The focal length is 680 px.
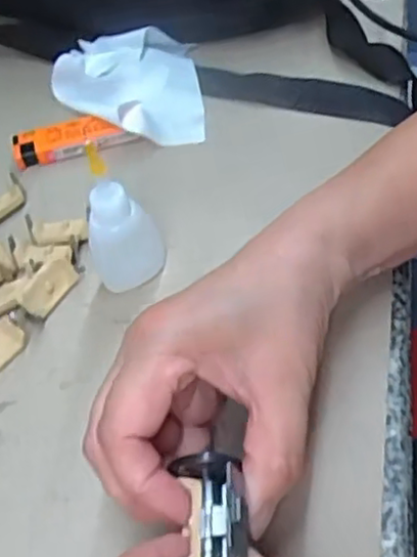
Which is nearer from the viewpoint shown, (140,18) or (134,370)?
(134,370)

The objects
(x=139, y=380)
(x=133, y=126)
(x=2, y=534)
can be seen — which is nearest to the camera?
(x=139, y=380)

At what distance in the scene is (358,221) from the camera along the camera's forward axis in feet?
0.927

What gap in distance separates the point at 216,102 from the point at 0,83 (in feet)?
0.519

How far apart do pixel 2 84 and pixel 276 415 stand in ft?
1.108

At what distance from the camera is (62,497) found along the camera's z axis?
29.6 centimetres

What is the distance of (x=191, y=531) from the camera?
0.772ft

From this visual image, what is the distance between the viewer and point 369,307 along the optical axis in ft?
1.087

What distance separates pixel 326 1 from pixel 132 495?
0.345m

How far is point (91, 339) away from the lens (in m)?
0.344

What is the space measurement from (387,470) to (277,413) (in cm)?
7.7

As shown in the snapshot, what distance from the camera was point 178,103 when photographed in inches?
16.72

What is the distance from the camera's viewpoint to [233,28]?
453 mm

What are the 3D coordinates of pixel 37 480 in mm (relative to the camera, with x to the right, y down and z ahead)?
(-73, 85, 302)

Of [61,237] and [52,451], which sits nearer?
[52,451]

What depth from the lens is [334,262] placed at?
27.5cm

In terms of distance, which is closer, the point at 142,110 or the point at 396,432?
the point at 396,432

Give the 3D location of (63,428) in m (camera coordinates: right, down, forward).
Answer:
(-0.065, 0.066, 0.316)

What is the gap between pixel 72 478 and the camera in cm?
29.9

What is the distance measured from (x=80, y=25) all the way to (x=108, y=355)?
0.774 feet

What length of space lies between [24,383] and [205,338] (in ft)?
0.421

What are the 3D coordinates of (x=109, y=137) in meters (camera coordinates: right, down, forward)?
(-0.059, -0.086, 0.410)

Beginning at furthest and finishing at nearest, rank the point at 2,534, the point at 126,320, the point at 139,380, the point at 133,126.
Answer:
the point at 133,126
the point at 126,320
the point at 2,534
the point at 139,380
